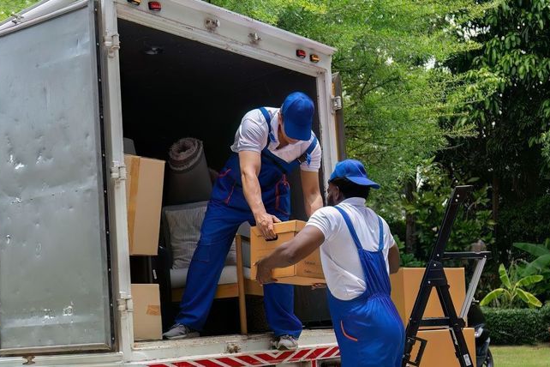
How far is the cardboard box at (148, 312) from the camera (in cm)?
516.4
